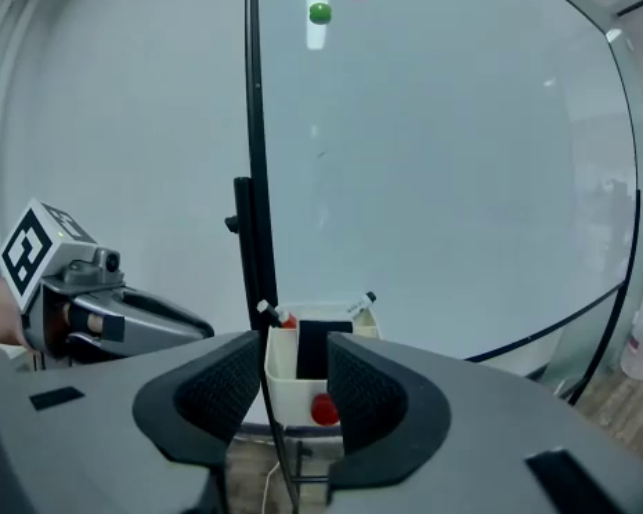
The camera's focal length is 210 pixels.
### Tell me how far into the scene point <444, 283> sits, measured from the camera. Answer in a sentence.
Looking through the camera, point <444, 283> is about 281 millimeters away.

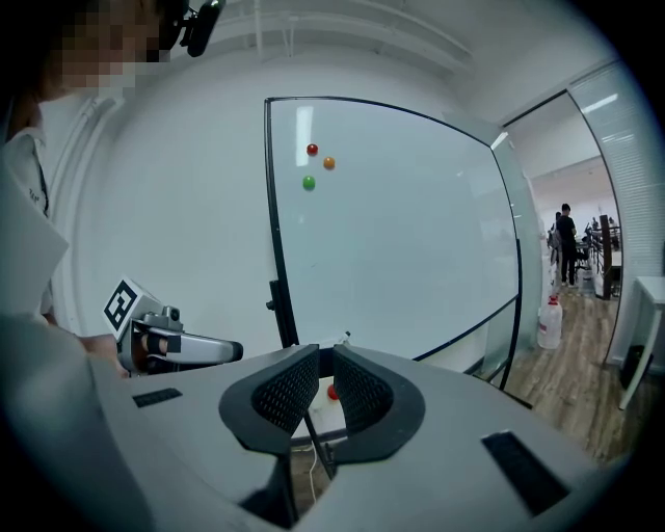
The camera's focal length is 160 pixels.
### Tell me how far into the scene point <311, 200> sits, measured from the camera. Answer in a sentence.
Looking through the camera, point <311, 200> is about 362 millimeters away.

